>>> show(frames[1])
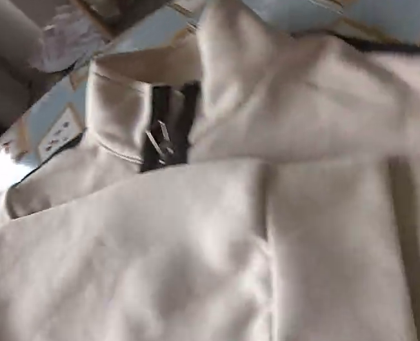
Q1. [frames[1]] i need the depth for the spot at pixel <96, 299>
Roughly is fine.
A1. Relative to the camera, the spot at pixel <96, 299> sits at a depth of 0.25 meters.

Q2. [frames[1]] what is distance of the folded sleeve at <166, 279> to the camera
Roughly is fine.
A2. From the lens, the folded sleeve at <166, 279> is about 0.22 meters away.

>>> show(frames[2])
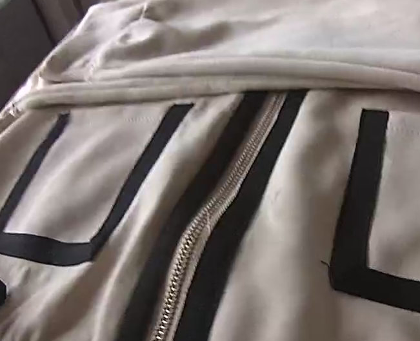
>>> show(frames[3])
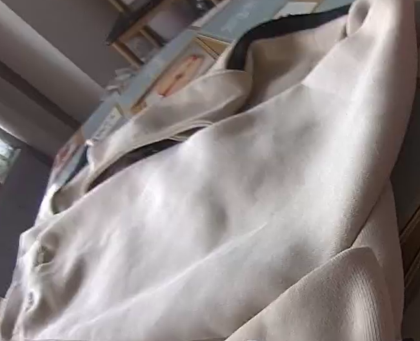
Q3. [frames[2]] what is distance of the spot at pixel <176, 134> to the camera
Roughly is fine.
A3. The depth at the spot at pixel <176, 134> is 0.25 meters.

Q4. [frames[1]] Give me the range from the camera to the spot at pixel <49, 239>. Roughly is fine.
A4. The estimated depth of the spot at pixel <49, 239> from the camera is 0.30 meters.

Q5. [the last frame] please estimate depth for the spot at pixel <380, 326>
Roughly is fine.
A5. Seen from the camera, the spot at pixel <380, 326> lies at a depth of 0.10 meters.

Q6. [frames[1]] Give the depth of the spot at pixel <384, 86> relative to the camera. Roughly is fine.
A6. The spot at pixel <384, 86> appears at a camera distance of 0.21 meters.

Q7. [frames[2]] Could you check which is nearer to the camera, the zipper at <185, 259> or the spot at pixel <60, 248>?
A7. Between the zipper at <185, 259> and the spot at pixel <60, 248>, the one closer to the camera is the zipper at <185, 259>.

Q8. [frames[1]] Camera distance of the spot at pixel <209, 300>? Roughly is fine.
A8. The spot at pixel <209, 300> lies at roughly 0.20 meters from the camera.

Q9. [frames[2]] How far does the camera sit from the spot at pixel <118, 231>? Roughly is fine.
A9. The spot at pixel <118, 231> sits 0.21 meters from the camera.

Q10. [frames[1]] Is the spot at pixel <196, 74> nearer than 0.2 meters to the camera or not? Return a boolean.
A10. False

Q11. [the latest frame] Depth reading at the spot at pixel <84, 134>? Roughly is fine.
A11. The spot at pixel <84, 134> sits 0.60 meters from the camera.

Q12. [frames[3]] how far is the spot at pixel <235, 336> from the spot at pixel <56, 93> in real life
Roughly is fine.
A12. In the real scene, the spot at pixel <56, 93> and the spot at pixel <235, 336> are separated by 1.83 meters, point to point.

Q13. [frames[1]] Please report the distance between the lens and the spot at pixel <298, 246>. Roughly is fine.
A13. The spot at pixel <298, 246> has a depth from the camera of 0.19 meters.

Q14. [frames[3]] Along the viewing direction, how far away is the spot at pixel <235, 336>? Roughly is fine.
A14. Relative to the camera, the spot at pixel <235, 336> sits at a depth of 0.15 meters.

